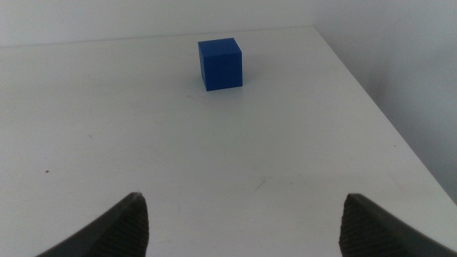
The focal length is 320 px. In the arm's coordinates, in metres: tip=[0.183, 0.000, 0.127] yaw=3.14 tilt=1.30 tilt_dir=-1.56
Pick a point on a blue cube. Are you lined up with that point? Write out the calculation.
Blue cube: at (221, 63)
Spot straight below the gripper: below the picture
Offset right in the picture ≈ -0.022 m
Offset up in the picture ≈ 0.316 m
Picture right, in the arm's axes = (cos(yaw), sin(yaw)) = (cos(3.14), sin(3.14)) = (-1.000, 0.002)
Picture up, in the arm's axes = (-sin(yaw), cos(yaw)) = (-0.002, -1.000)
Move = offset right × picture right + offset up × picture up = -0.022 × (-1.000, 0.002) + 0.316 × (-0.002, -1.000) = (0.021, -0.316) m
New position = tip + move = (0.183, 0.000) + (0.021, -0.316) = (0.204, -0.316) m
Length of the move = √(0.021² + (-0.316)²) = 0.317 m
Lined up (within 0.02 m)? 0.317 ≥ 0.02, so no
